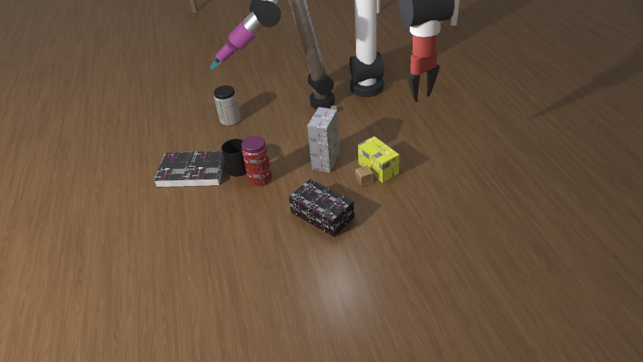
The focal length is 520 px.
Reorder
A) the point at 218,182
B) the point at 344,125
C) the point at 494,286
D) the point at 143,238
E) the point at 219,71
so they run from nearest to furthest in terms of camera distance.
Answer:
the point at 494,286
the point at 143,238
the point at 218,182
the point at 344,125
the point at 219,71

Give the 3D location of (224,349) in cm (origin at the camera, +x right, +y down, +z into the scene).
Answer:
(-22.2, 38.8, 119.0)

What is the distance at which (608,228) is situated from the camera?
54.24 inches

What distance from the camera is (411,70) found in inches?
53.13

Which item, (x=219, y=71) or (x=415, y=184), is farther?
(x=219, y=71)

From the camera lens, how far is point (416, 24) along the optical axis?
1.249 metres

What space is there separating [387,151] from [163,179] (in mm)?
701

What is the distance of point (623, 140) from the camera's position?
5.396ft

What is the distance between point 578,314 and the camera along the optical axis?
1193 mm

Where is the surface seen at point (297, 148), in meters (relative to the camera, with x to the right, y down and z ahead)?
(-0.081, -0.110, 1.734)

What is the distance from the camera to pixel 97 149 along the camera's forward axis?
1.808 metres

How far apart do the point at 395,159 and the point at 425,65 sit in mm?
319

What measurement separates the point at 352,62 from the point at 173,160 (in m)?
0.733

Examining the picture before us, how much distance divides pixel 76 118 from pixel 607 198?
1.837 meters

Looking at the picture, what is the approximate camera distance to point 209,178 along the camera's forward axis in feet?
5.263

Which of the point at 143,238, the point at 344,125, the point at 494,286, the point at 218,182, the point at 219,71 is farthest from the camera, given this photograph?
the point at 219,71

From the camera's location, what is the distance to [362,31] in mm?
1789

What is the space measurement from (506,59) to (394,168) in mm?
850

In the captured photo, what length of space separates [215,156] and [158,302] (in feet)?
1.792

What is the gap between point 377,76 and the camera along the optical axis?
1.908 meters

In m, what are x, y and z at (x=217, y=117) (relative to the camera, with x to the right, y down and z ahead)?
(-0.386, -0.235, 1.906)

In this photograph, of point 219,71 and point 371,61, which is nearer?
point 371,61

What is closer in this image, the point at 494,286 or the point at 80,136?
the point at 494,286
